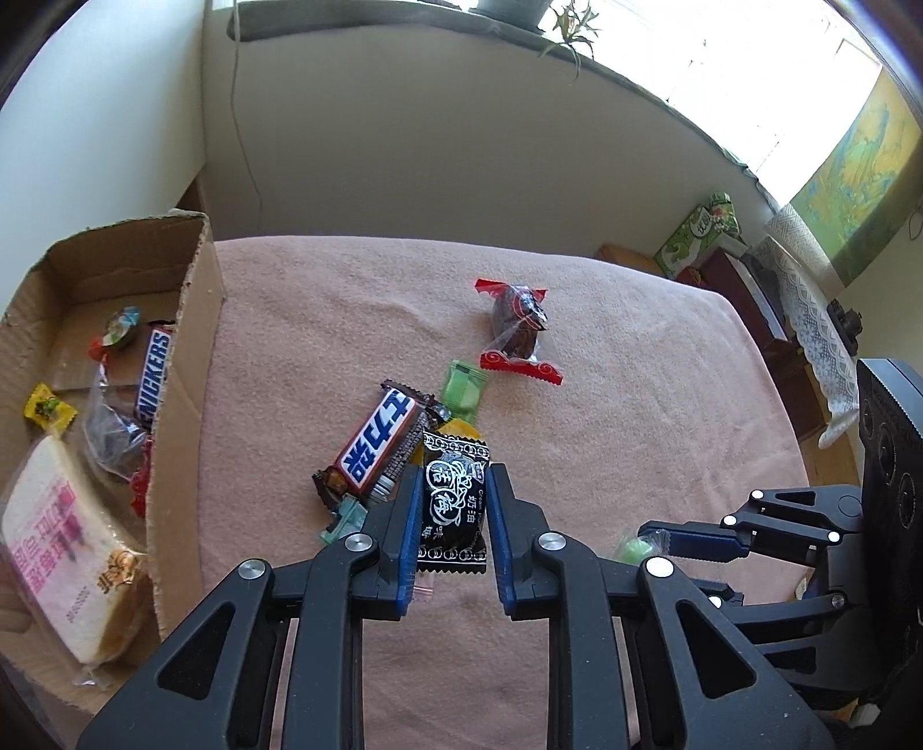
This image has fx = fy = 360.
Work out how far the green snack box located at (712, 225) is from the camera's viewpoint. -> About 697 mm.
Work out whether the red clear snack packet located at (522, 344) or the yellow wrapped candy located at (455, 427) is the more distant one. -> It's the red clear snack packet.
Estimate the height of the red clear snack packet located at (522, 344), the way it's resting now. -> I'd say 35 mm.
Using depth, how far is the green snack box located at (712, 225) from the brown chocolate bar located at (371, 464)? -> Just about 1018 mm.
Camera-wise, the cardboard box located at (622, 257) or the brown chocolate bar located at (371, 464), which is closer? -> The brown chocolate bar is nearer the lens.
